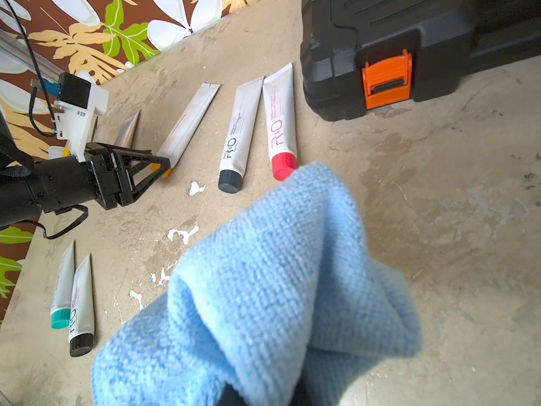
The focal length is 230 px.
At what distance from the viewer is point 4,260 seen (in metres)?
0.56

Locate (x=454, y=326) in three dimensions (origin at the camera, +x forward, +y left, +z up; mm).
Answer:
(177, -138, -86)

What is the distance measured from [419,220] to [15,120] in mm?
941

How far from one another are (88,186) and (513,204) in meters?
0.43

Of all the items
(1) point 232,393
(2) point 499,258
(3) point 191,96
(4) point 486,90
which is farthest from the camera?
(3) point 191,96

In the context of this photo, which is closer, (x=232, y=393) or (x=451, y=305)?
(x=232, y=393)

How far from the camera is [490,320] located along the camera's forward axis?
6.67 inches

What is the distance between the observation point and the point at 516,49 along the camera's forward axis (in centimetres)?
16.9

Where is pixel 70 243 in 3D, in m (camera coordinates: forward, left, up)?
(0.475, 0.437, -0.083)

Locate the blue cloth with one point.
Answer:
[272,281]

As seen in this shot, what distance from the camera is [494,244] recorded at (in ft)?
0.59

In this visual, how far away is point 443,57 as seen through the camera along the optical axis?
0.577ft

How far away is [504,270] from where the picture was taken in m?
0.17

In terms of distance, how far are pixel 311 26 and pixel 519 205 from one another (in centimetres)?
21.9

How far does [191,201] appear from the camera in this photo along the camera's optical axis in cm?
33.9

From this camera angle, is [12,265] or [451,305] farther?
[12,265]

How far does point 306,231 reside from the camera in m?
0.07

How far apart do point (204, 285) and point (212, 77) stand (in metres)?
0.41
